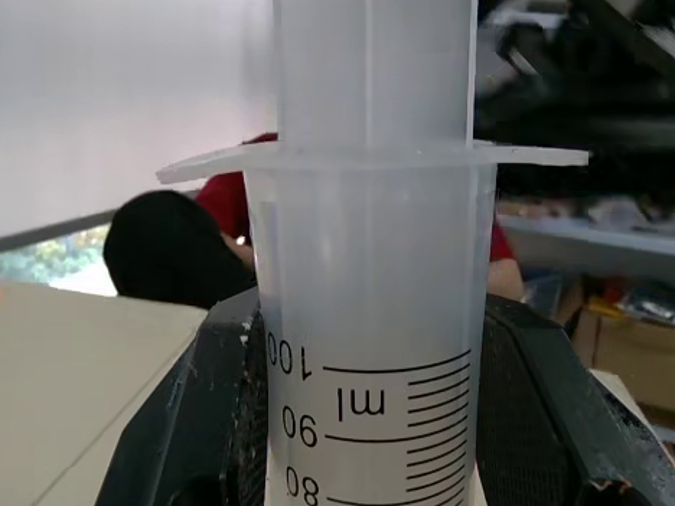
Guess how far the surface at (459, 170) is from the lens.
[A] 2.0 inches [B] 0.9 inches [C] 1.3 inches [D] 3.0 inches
[D] 3.0 inches
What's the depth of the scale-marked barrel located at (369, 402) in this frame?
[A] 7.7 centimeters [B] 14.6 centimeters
[A] 7.7 centimeters
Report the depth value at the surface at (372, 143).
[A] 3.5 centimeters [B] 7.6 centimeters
[B] 7.6 centimeters
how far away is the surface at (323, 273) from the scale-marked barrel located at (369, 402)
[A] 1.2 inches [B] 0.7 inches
[B] 0.7 inches
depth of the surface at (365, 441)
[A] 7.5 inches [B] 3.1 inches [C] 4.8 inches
[B] 3.1 inches
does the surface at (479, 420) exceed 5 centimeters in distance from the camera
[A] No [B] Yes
[B] Yes
